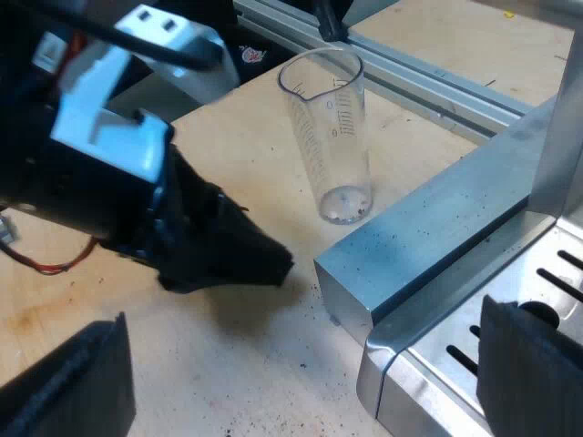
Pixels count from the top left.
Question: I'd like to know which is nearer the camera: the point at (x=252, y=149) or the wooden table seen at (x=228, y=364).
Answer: the wooden table seen at (x=228, y=364)

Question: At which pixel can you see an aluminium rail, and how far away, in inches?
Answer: (x=428, y=82), 17.9 in

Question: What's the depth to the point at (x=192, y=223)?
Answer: 10.6 in

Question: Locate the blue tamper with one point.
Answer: not in frame

